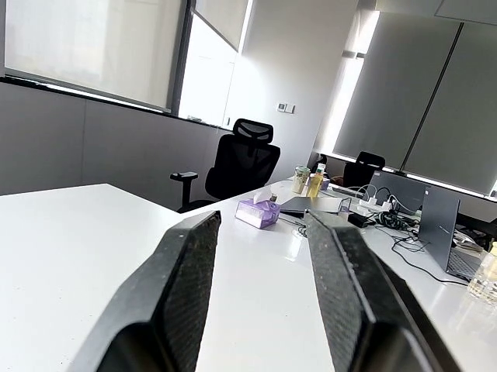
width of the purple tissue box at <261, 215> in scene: 7.8 centimetres
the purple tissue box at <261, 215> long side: 13.6 centimetres
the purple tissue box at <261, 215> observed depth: 68.8 centimetres
